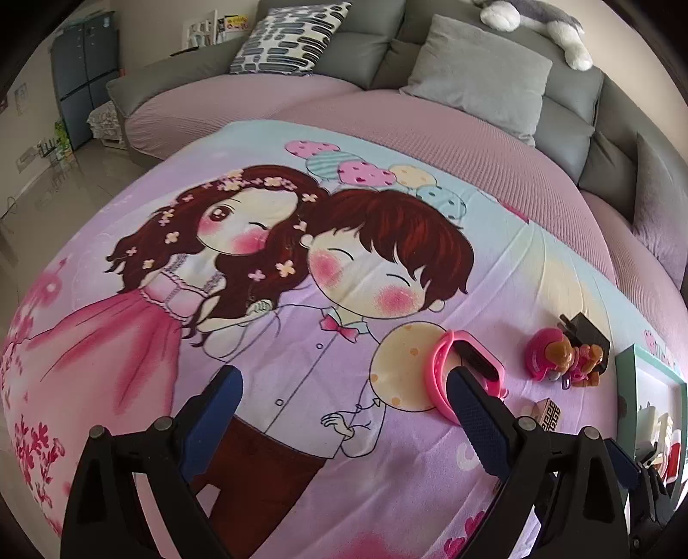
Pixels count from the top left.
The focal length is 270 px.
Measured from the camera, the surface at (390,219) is 0.223 m away.
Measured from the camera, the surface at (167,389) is 0.128 m away.
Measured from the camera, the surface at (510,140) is 0.470 m away.
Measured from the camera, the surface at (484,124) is 0.492 m away.
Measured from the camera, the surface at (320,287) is 0.183 m away.
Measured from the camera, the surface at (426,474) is 0.122 m away.
